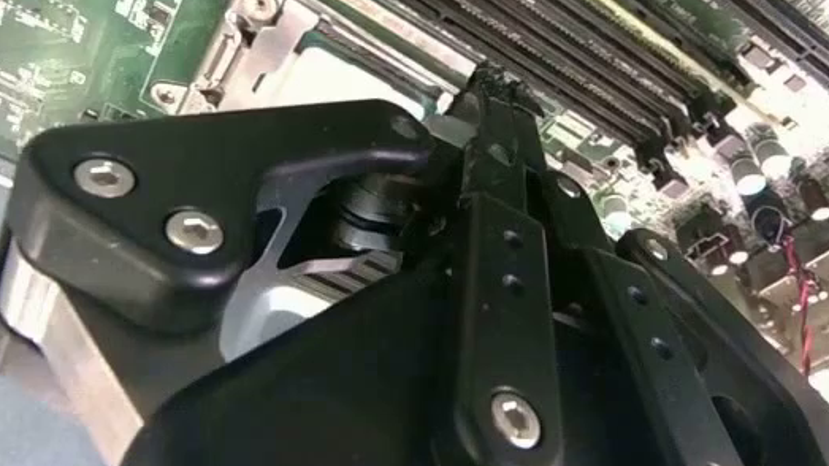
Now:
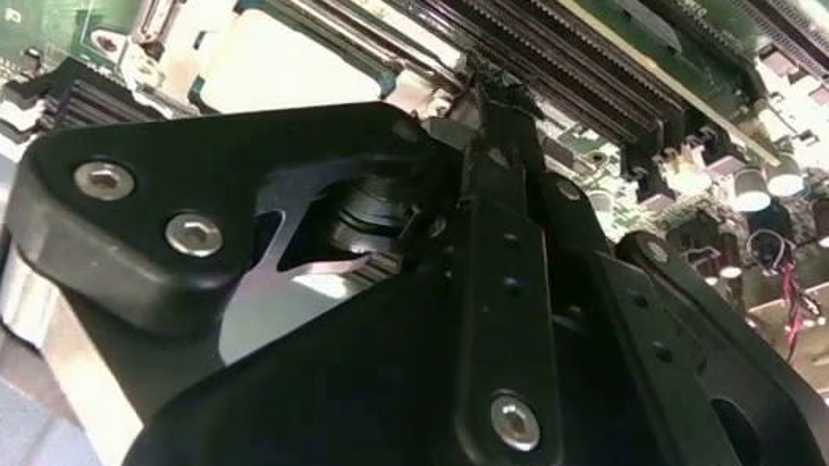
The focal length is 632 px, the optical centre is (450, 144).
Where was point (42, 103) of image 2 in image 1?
hidden
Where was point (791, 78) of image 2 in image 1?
[769, 70]
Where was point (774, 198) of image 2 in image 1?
[768, 182]
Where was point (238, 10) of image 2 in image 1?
[298, 50]
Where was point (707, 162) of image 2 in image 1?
[712, 143]
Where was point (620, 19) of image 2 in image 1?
[640, 14]
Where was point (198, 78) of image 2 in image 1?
hidden
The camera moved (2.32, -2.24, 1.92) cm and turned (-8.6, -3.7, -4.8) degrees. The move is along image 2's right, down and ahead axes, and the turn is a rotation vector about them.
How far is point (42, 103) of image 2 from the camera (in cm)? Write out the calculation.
Match in image 1: hidden, so can't triangulate
Estimated depth ≈ 17.7 cm
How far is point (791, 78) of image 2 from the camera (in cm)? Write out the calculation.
Match in image 1: (769, 70)
Lens distortion: small
With the camera's turn undone = (769, 70) rotated by (8.6, 3.7, 4.8) degrees = (841, -2)
Parallax in y = -2 - 78 = -80 px
Pixels from centre = -2 - 144 = -146 px
Depth = (focal length × move down - pixels from centre × move ahead) / parallax = (632 × (-2.24) - (-146) × 1.92) / (-80) = (-1415.68 - (-280.32)) / (-80) = -1135.36 / (-80) = 14.2 cm
